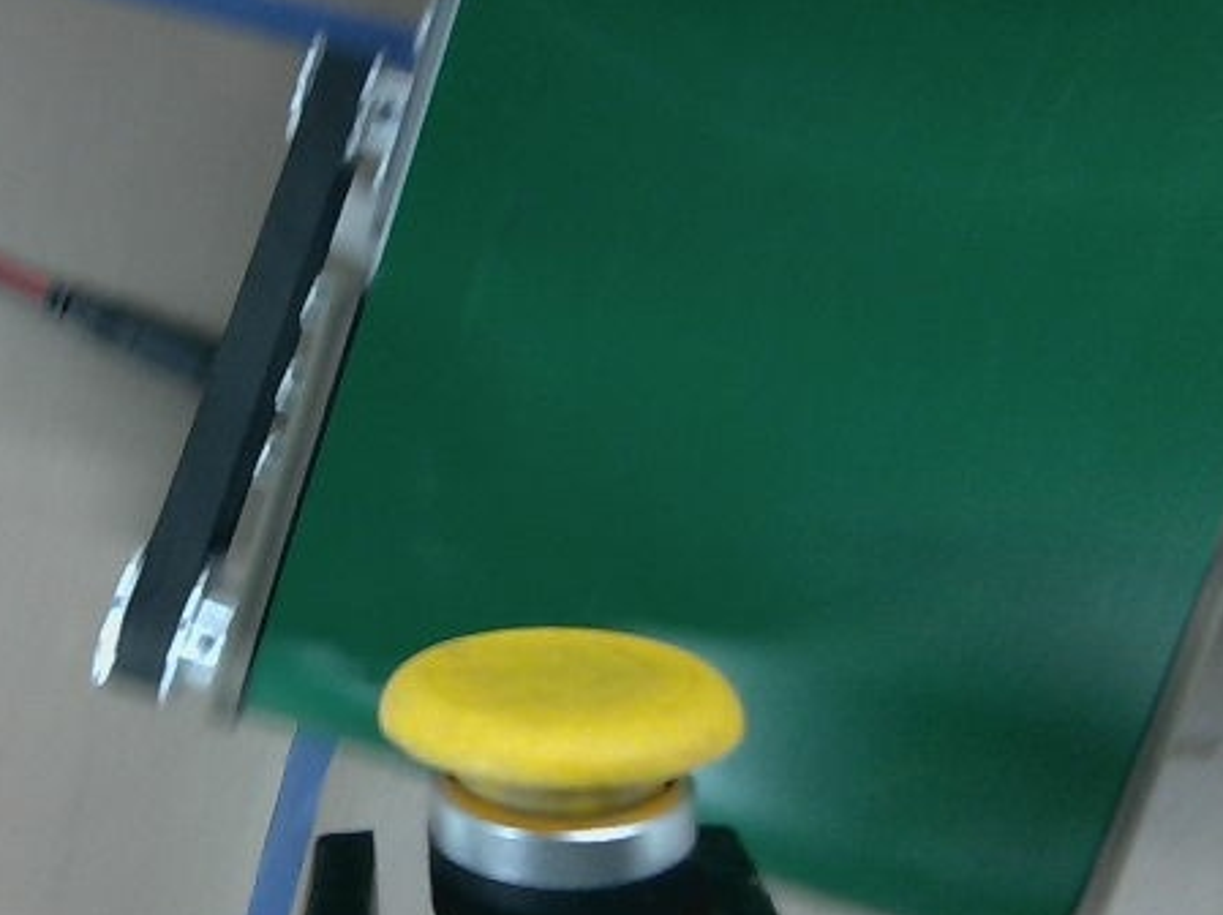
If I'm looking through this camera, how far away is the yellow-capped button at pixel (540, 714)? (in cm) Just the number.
13.2

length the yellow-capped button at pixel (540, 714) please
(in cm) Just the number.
4.0

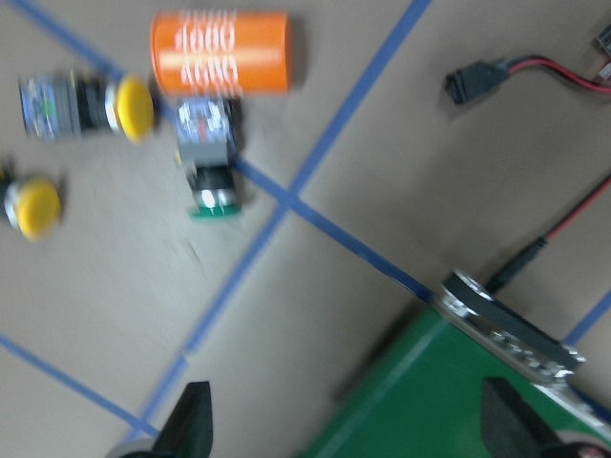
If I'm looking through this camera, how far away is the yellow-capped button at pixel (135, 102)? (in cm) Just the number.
28.9

